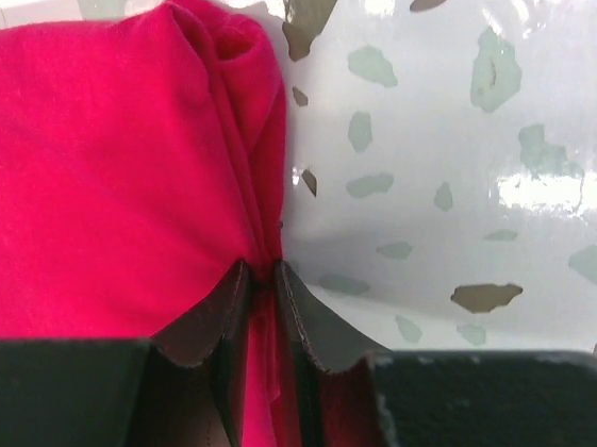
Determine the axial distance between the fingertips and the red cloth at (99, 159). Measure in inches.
In the pointing direction, the distance still to close between the jaws and the red cloth at (99, 159) is 1.2 inches.
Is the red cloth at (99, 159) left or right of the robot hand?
Measured against the claw, the red cloth at (99, 159) lies left.
